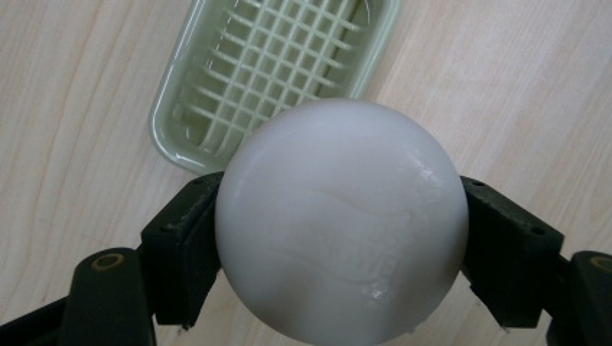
<question>Compare the point at (163,111) with the point at (591,134): which one is closer to the camera?</question>
<answer>The point at (163,111)</answer>
<question>In the actual world, the point at (341,178) is how far from the point at (38,118)?</question>
<answer>Approximately 7.6 in</answer>
<question>Does the point at (38,118) sit beyond the 10 in mark from the camera? Reply YES or NO.</question>
<answer>NO</answer>
<question>Quick one: depth of the point at (18,281)?</question>
<answer>Approximately 7.4 in</answer>
<question>Looking at this photo, what's the depth of the point at (341,178)?</question>
<answer>Approximately 2.8 in</answer>
<question>Guess how far the point at (427,191) is from the lens.</question>
<answer>Approximately 2.8 in</answer>
<question>How far from the camera would you say the point at (300,162) is?</question>
<answer>Approximately 2.8 in</answer>
<question>Compute the norm of the vector from the point at (300,162) to the point at (427,191).</question>
<answer>Approximately 1.2 in</answer>
